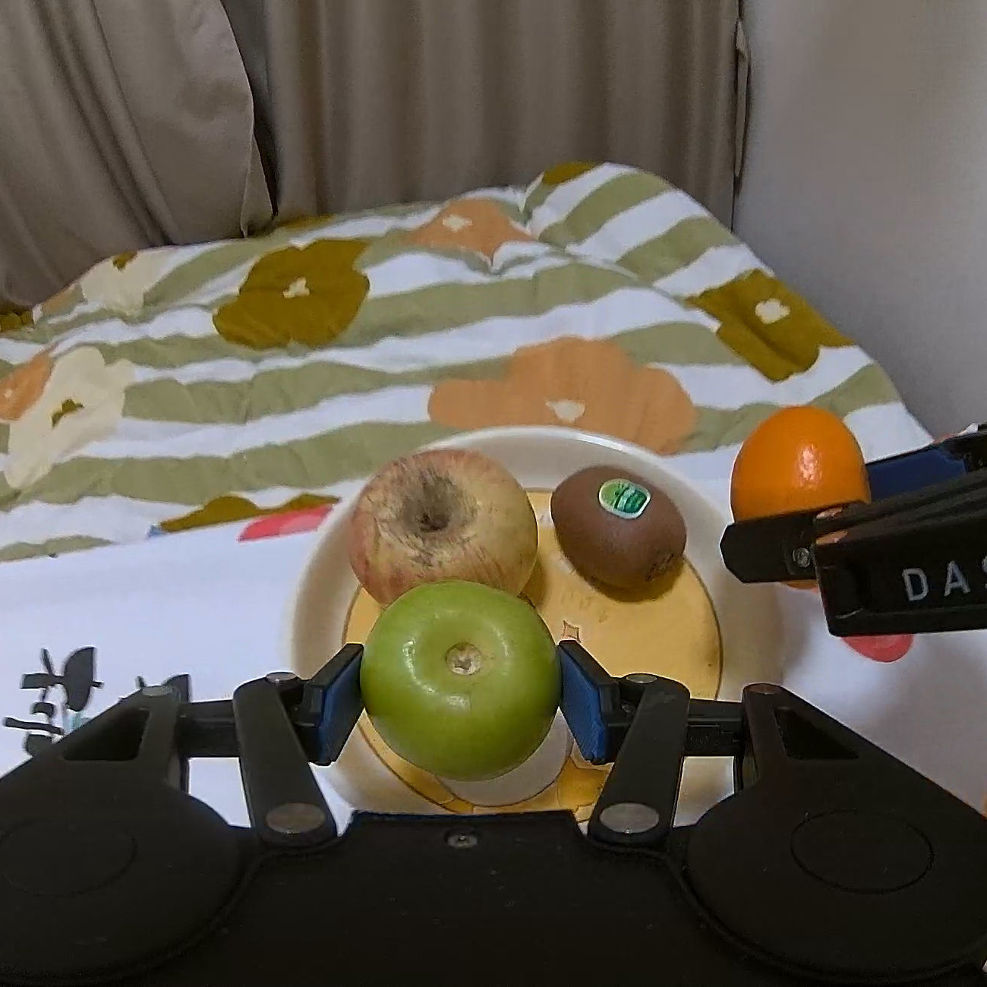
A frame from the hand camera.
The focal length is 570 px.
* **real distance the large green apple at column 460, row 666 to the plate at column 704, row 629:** 14.4 cm.
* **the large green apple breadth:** 4.6 cm.
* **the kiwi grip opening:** 5.8 cm.
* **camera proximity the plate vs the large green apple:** The large green apple.
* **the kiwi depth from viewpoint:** 21.9 cm.
